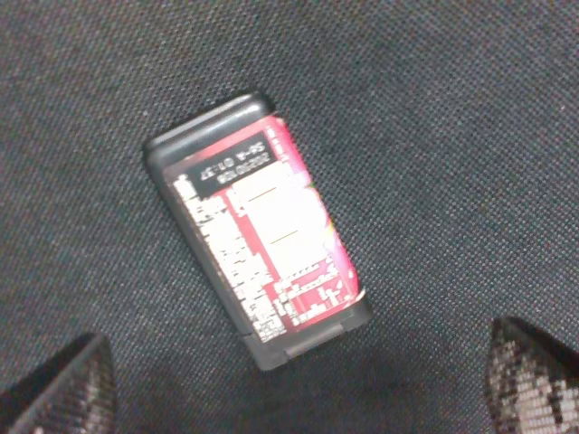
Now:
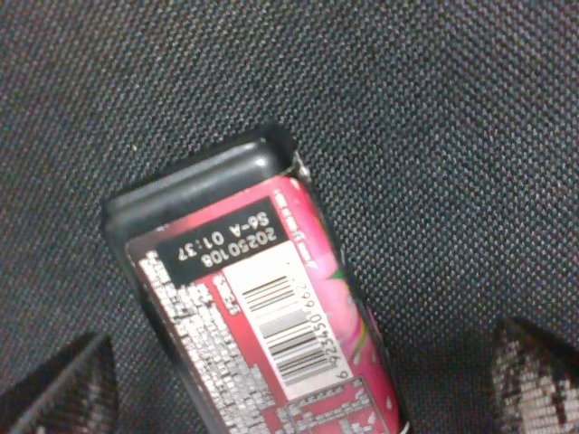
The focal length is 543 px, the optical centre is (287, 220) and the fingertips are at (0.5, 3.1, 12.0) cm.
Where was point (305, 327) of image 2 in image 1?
[291, 223]
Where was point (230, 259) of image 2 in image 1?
[237, 176]
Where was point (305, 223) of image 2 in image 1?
[288, 148]
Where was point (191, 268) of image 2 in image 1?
[210, 185]
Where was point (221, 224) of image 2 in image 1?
[230, 152]
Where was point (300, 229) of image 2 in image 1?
[285, 152]
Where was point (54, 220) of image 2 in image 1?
[80, 175]
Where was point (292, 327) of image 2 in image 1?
[282, 224]
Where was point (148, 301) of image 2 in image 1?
[180, 211]
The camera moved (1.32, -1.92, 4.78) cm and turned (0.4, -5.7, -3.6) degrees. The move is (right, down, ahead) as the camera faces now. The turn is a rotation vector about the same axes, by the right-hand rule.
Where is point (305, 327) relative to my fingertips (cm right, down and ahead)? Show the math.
Same point in image 1: (291, 223)
Lens distortion: small
With the camera's turn undone = (291, 223) rotated by (-0.4, 5.7, 3.6) degrees = (345, 229)
Parallax in y = 229 - 327 = -98 px
Pixels from centre = 229 - 220 = 9 px
Depth = (focal length × move down - pixels from centre × move ahead) / parallax = (543 × (-1.92) - 9 × 4.78) / (-98) = (-1042.56 - 43.02) / (-98) = -1085.58 / (-98) = 11.1 cm
Right of the camera = (x - centre x) × depth / focal length = (305 - 287) × 11.1 / 543 = 0.4 cm
Down from the camera = (y - centre y) × depth / focal length = (327 - 220) × 11.1 / 543 = 2.2 cm
Offset = (right, down, depth) - fingertips = (0.4, 2.2, 11.1) - (0.5, 3.1, 12.0) = (-0.1, -0.9, -0.9) cm
Between the fingers? maybe
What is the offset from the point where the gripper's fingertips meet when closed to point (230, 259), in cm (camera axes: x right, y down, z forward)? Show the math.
Same point in image 1: (237, 176)
Lens distortion: small
With the camera's turn undone = (237, 176) rotated by (-0.4, 5.7, 3.6) degrees = (294, 179)
Parallax in y = 179 - 259 = -80 px
Pixels from centre = 179 - 220 = -41 px
Depth = (focal length × move down - pixels from centre × move ahead) / parallax = (543 × (-1.92) - (-41) × 4.78) / (-80) = (-1042.56 - (-195.98)) / (-80) = -846.58 / (-80) = 10.6 cm
Right of the camera = (x - centre x) × depth / focal length = (230 - 287) × 10.6 / 543 = -1.1 cm
Down from the camera = (y - centre y) × depth / focal length = (259 - 220) × 10.6 / 543 = 0.8 cm
Offset = (right, down, depth) - fingertips = (-1.1, 0.8, 10.6) - (0.5, 3.1, 12.0) = (-1.6, -2.3, -1.4) cm
Between the fingers? no
